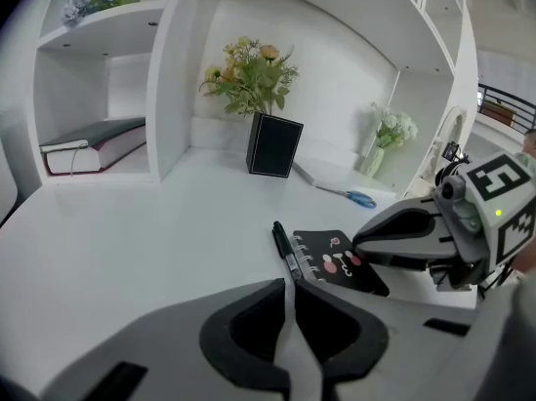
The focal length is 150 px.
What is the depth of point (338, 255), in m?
0.153
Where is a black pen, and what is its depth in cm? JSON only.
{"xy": [284, 247], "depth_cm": 14.0}
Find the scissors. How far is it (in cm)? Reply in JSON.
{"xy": [364, 200], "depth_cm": 32.2}
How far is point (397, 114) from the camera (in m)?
0.381
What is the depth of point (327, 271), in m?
0.129
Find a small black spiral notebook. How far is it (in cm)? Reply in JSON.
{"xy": [325, 256], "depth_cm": 14.6}
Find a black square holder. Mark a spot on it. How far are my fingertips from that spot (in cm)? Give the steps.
Where the fingertips would meet: pixel (300, 274), depth ≈ 11.0 cm
Black square holder: pixel (273, 141), depth ≈ 26.6 cm
Forward = object depth - fingertip depth = 26.6 - 11.0 = 15.6 cm
Right of the fingertips ≈ -3.9 cm
Down from the fingertips ≈ -17.8 cm
Straight-line distance = √(forward² + right² + down²) = √(15.6² + (-3.9)² + (-17.8)²) = 24.0 cm
